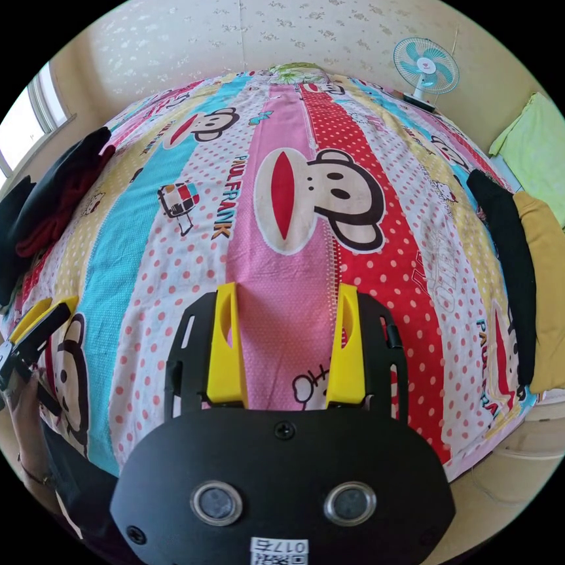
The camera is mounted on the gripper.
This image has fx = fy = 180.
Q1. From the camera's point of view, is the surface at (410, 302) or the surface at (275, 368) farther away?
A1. the surface at (410, 302)

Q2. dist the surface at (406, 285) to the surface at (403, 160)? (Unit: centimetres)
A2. ~28.4 cm

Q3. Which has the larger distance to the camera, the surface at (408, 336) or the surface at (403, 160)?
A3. the surface at (403, 160)

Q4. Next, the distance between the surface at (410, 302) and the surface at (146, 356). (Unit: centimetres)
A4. ~26.8 cm

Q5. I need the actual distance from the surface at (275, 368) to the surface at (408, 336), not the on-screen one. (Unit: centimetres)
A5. ~12.6 cm

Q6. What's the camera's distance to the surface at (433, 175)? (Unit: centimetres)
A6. ~26.1 cm

